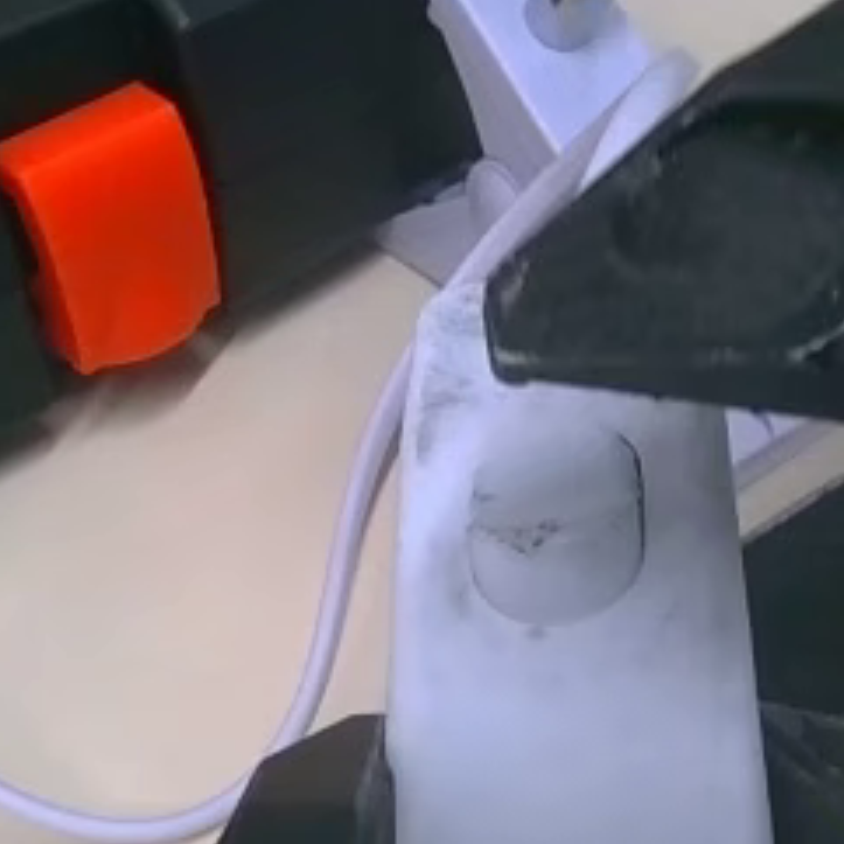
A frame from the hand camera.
(1) how wide the small white oblong inline switch at column 555, row 520 is?
Solution: 1.1 centimetres
(2) Say the depth of the small white oblong inline switch at column 555, row 520.
Solution: 9.1 centimetres
